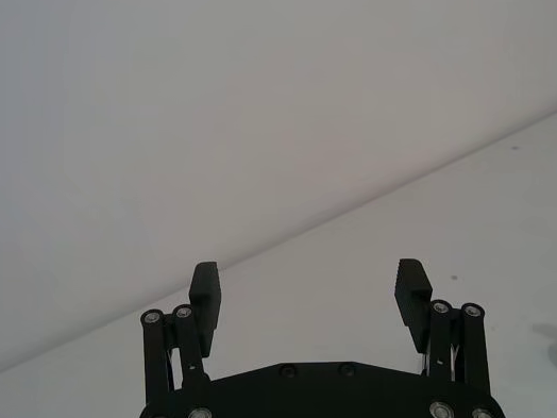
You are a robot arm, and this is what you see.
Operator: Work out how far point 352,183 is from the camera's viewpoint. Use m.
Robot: about 0.474 m
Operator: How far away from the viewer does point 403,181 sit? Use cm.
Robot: about 51.6 cm
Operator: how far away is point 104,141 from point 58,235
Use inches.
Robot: about 3.3 in
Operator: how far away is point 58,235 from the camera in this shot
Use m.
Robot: about 0.333 m
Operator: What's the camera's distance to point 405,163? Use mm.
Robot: about 508 mm
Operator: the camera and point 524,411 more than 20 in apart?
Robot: no
